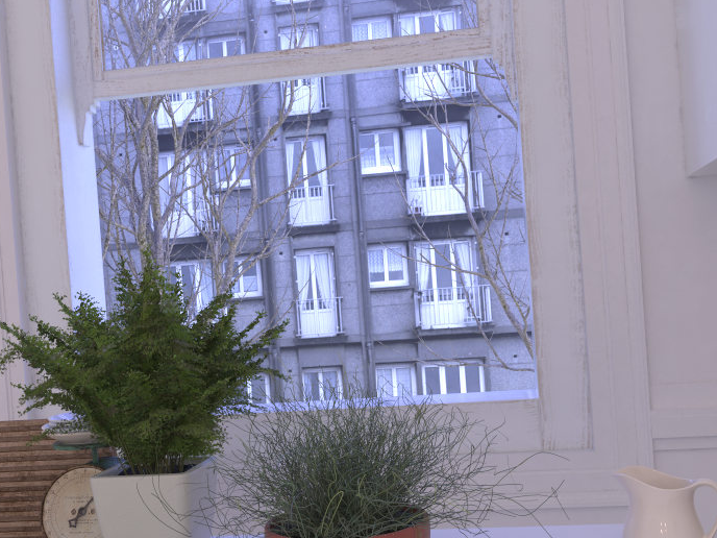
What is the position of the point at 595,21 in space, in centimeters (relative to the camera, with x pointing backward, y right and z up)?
(-188, 47, 49)

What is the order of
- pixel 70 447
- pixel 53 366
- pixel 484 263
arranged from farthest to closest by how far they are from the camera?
pixel 484 263, pixel 70 447, pixel 53 366

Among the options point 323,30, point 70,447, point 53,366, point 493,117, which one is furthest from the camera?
point 493,117

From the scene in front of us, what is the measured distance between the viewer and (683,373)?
72.6 inches

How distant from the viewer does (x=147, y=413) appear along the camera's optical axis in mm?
1412

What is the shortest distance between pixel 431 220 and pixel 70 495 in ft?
12.7

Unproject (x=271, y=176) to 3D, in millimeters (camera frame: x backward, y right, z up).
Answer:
(-5423, -508, 537)

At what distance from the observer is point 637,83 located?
1.87 m

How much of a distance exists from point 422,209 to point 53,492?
12.8 ft

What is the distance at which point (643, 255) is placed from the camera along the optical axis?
1.86 meters

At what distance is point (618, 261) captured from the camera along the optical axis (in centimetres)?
186

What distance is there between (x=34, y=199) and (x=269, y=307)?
3.33 meters

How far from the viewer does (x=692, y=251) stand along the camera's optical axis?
1.85m

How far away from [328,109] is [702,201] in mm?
3719

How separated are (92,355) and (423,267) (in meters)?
3.99

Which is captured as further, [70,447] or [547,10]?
[547,10]

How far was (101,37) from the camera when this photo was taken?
220cm

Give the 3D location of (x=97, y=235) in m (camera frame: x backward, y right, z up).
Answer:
(-2.25, -0.64, 0.08)

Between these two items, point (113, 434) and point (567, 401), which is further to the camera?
point (567, 401)

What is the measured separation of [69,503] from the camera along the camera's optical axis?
156 centimetres

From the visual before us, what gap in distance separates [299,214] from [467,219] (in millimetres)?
970

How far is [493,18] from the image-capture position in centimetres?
205

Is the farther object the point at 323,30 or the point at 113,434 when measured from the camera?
the point at 323,30
